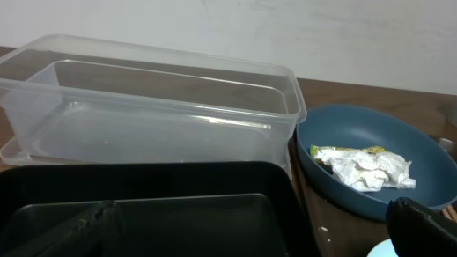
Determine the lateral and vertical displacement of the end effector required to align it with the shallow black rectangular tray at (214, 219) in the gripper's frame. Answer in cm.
left: 3.8 cm and down: 14.9 cm
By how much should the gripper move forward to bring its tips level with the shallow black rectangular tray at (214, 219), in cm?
roughly 13.9 cm
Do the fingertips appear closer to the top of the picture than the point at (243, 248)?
yes
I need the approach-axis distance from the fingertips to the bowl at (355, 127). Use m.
roughly 0.317 m
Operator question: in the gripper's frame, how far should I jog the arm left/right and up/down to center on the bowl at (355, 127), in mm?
right: 157 mm and down: 140 mm
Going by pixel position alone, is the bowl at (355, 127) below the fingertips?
no
